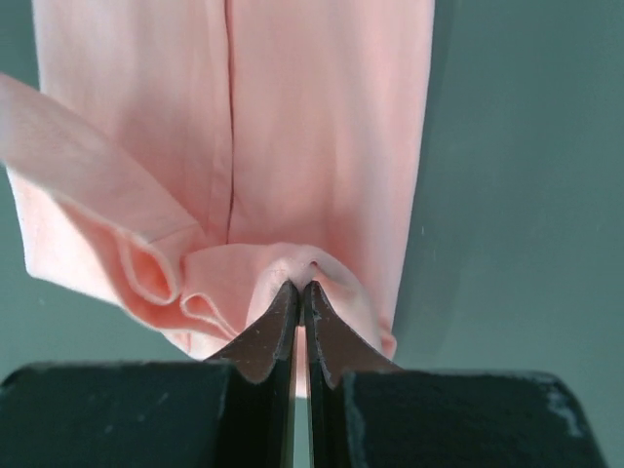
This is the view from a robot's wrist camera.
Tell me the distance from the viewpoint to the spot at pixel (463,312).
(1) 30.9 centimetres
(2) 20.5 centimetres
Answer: 2
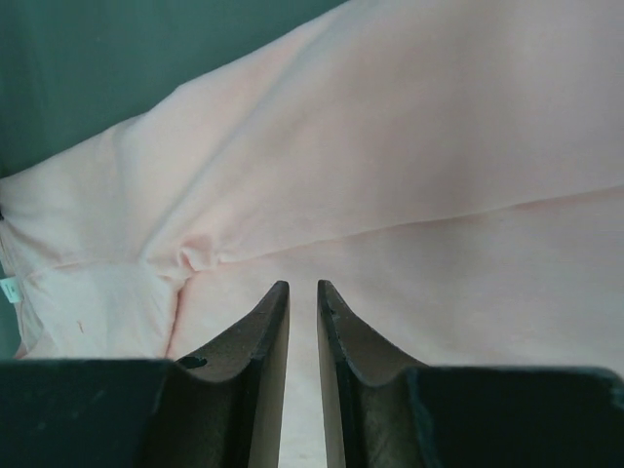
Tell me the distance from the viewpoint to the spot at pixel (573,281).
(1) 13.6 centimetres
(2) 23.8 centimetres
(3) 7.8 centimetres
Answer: 1
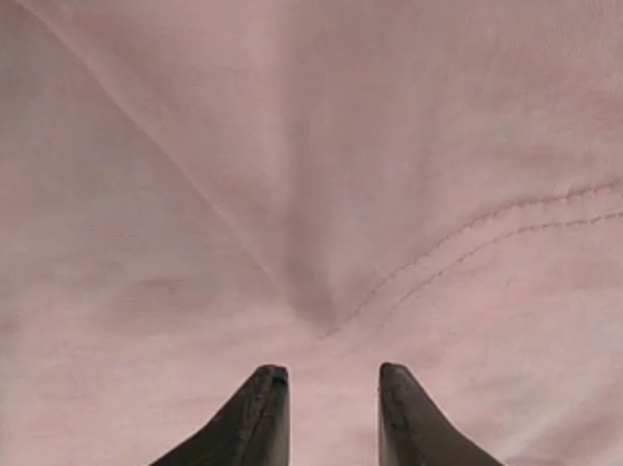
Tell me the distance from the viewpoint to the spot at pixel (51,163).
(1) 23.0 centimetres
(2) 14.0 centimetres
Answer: 2
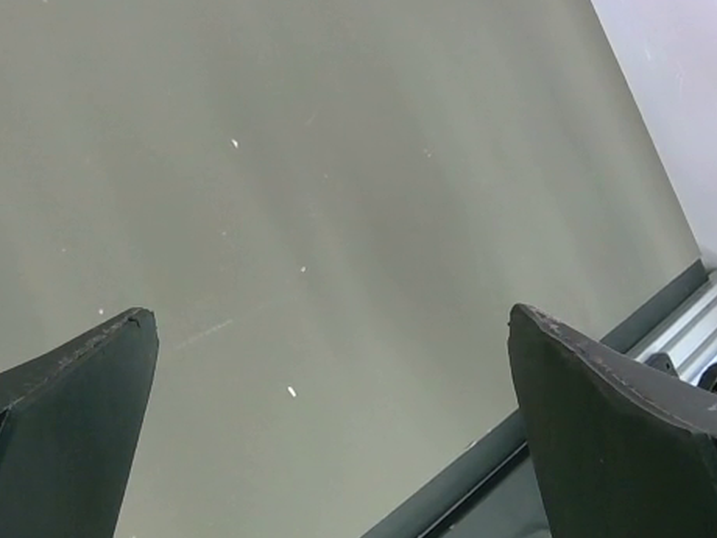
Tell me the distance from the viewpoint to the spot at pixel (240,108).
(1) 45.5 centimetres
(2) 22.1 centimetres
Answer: 1
